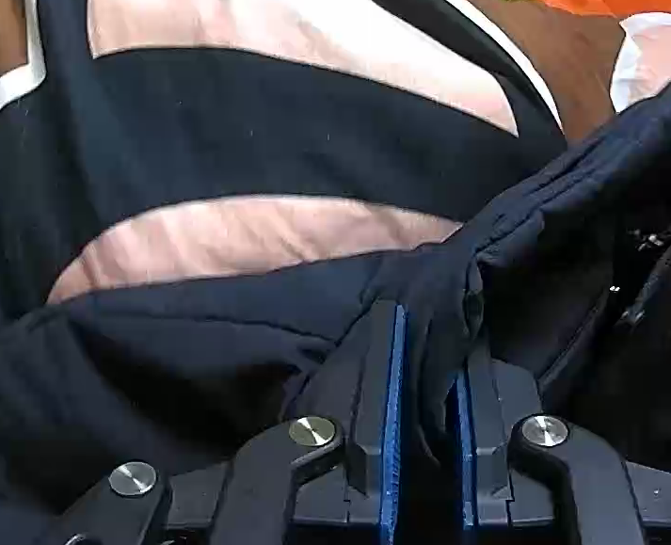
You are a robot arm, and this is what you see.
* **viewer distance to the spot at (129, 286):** 21 cm
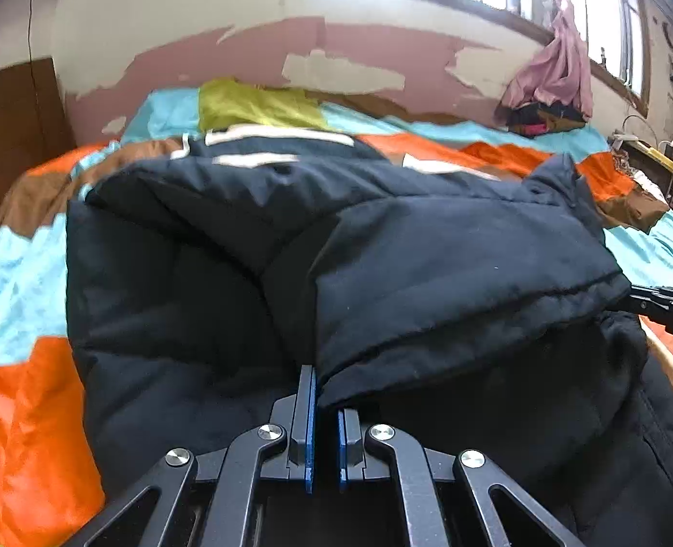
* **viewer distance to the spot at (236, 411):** 11 cm
